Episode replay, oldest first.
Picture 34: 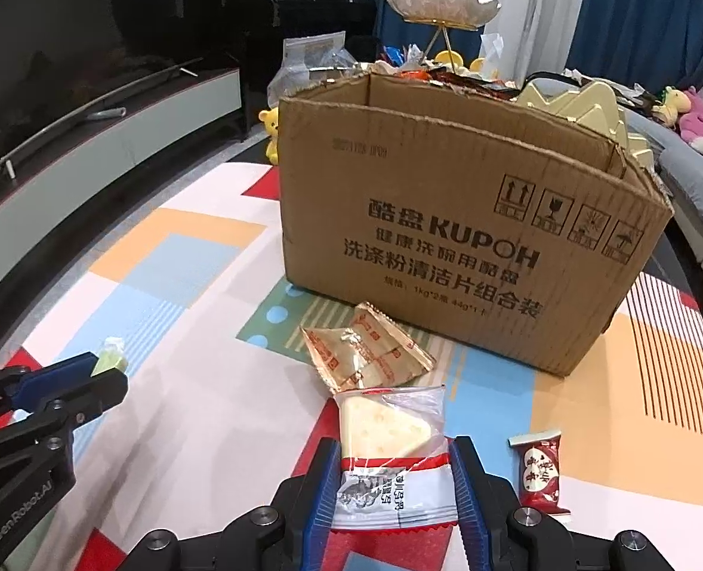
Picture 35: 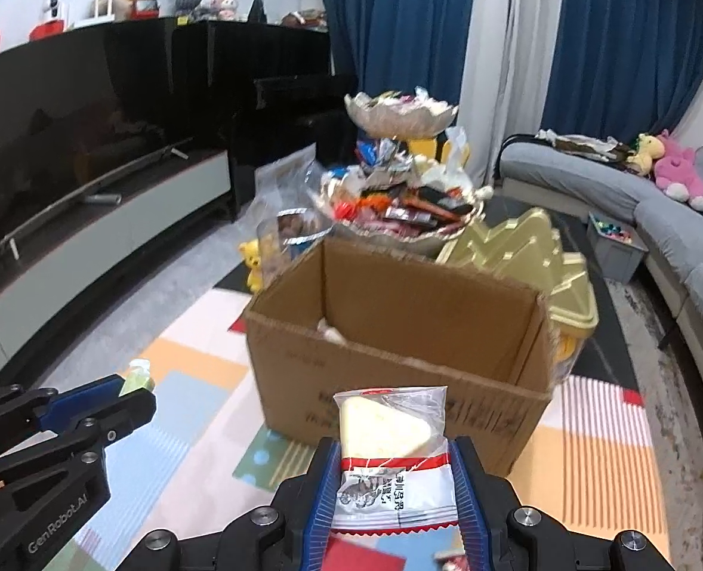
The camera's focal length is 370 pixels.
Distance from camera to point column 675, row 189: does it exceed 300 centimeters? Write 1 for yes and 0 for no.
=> 0
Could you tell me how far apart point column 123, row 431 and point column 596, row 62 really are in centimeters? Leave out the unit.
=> 286.6
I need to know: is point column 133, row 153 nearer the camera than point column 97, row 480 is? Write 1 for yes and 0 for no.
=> 0
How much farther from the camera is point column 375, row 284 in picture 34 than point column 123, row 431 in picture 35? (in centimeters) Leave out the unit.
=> 11.9
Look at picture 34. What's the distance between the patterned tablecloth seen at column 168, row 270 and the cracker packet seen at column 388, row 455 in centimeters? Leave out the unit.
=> 29.6
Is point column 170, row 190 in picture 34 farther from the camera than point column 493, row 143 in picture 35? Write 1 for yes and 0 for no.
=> 0
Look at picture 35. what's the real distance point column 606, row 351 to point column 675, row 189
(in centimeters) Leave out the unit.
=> 184.1
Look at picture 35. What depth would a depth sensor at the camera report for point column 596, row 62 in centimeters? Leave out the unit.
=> 175.3
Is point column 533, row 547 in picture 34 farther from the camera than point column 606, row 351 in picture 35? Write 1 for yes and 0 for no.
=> 0
